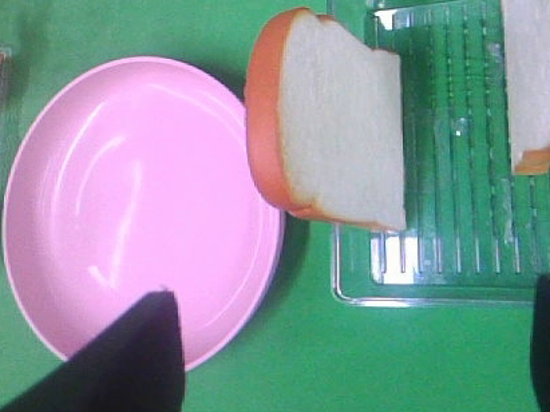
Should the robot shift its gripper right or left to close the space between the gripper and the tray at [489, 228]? right
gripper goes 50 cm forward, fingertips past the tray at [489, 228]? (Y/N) Y
